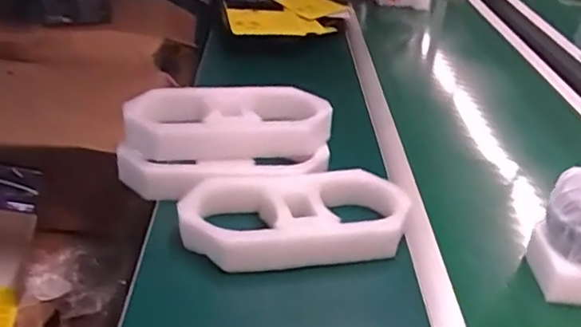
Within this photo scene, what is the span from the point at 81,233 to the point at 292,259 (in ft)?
1.573

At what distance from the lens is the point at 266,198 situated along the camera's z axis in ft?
2.606

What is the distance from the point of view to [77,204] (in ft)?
3.214

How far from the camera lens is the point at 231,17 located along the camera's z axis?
1.139 metres

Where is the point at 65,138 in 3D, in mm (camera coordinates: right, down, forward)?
(-429, -48, 1149)

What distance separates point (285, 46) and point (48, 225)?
0.629 meters

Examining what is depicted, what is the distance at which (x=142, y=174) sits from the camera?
0.812 m

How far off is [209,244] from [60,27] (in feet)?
2.164

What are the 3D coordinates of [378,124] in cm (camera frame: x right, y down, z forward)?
(25.4, -11.2, 173.4)

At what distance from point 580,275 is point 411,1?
1.104m

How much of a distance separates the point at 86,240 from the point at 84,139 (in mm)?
194

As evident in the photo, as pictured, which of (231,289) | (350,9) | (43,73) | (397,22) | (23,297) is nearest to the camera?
(231,289)

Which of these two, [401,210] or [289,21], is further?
[289,21]

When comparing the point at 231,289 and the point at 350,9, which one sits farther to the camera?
the point at 350,9

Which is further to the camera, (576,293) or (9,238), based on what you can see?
(9,238)

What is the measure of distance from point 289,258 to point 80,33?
0.668 metres

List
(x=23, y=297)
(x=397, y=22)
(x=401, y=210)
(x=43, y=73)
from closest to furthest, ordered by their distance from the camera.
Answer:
(x=401, y=210), (x=23, y=297), (x=43, y=73), (x=397, y=22)

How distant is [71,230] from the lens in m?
1.037

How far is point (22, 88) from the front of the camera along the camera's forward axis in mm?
1117

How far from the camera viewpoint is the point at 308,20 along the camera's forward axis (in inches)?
49.95

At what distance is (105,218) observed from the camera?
3.268 feet

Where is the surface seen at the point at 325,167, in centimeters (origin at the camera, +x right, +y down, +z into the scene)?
(5.0, 0.5, 87.2)

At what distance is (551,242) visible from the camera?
0.737 m
